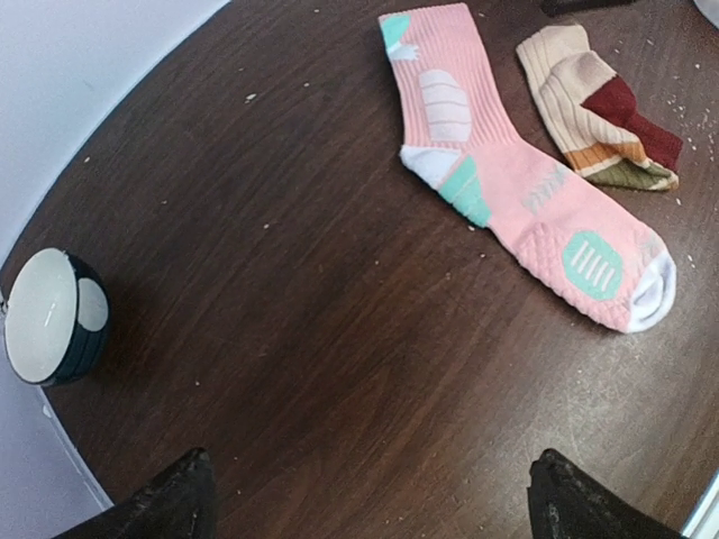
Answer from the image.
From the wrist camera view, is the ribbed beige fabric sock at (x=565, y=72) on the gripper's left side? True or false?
false

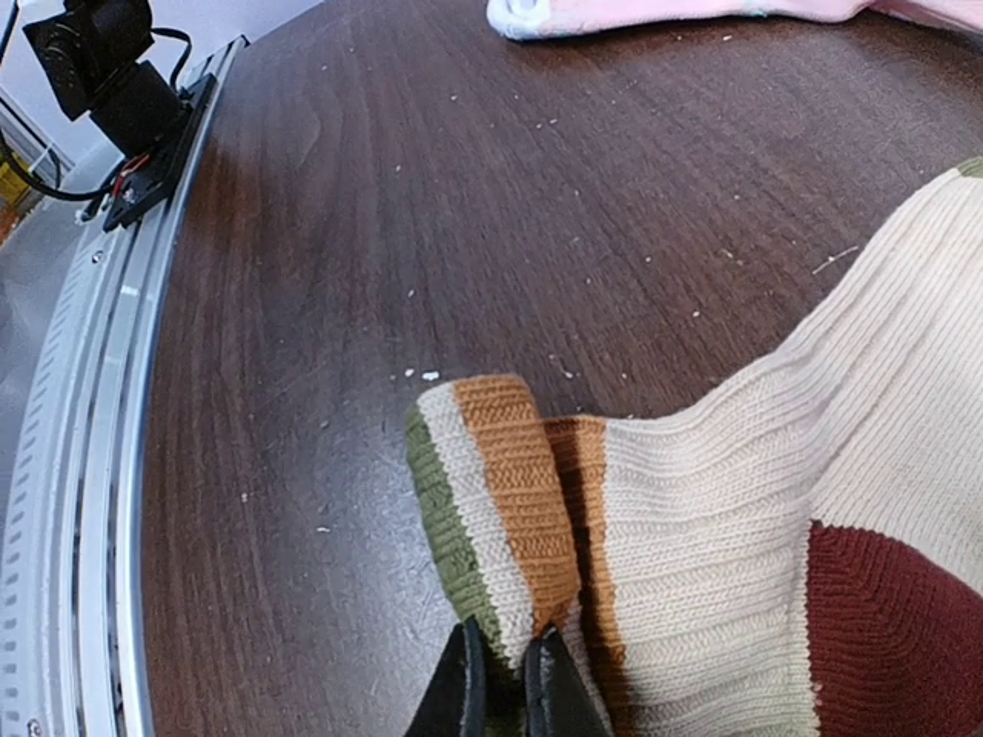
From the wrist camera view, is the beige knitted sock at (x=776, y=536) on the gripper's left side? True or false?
false

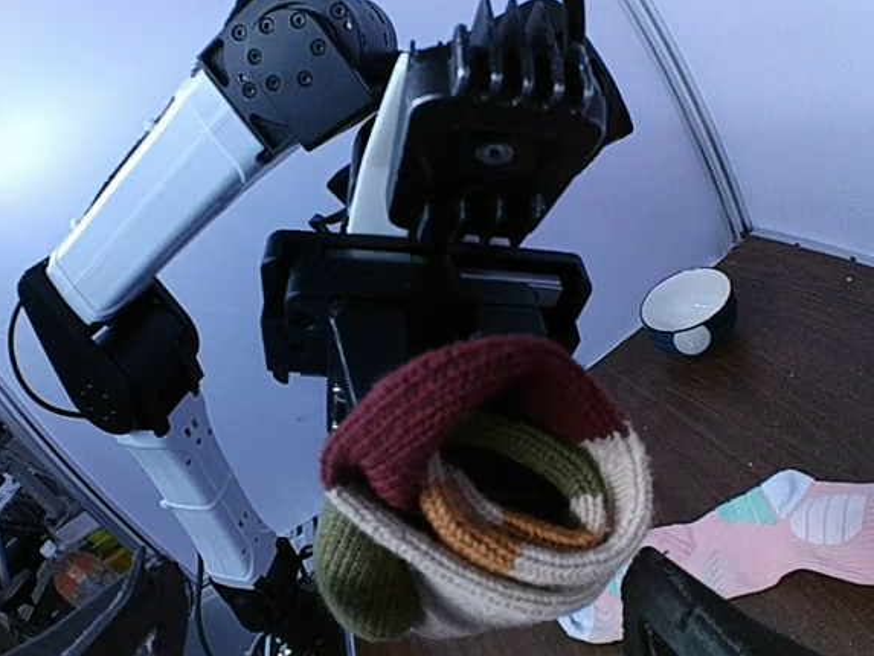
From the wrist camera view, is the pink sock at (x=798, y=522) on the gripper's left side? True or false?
false

